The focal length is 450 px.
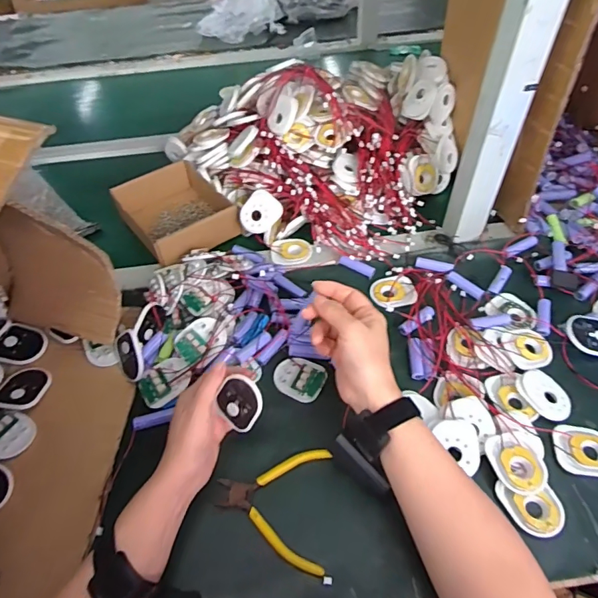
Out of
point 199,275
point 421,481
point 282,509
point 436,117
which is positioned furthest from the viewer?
point 436,117

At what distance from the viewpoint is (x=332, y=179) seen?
66.8 centimetres

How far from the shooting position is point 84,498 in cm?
44.3

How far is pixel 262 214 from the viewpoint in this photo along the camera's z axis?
62.5cm

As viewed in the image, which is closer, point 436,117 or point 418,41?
point 436,117

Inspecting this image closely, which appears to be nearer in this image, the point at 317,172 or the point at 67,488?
the point at 67,488

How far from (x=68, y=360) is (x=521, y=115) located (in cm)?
58.6

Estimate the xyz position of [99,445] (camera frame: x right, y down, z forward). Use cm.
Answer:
(-21.1, 15.5, 47.7)

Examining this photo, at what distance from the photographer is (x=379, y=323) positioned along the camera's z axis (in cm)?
43.5

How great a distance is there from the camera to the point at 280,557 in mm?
405

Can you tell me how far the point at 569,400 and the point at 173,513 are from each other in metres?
0.417

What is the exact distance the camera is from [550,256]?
1.974ft

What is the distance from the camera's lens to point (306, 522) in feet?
1.401

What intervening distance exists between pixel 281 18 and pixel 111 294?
0.954m

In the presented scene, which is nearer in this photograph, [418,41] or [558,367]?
[558,367]

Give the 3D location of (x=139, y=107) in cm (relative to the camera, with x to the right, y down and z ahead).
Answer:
(-39.4, -47.1, 111.1)

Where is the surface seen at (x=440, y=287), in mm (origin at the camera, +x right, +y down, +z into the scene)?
(181, -15, 580)

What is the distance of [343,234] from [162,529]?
40.8 cm

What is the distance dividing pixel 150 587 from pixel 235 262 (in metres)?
0.378

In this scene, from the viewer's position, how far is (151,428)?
488 millimetres

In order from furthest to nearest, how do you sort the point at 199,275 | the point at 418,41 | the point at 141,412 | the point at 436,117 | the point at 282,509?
the point at 418,41, the point at 436,117, the point at 199,275, the point at 141,412, the point at 282,509

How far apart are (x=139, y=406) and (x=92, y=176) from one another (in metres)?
0.470

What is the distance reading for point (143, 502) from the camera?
39.0 cm
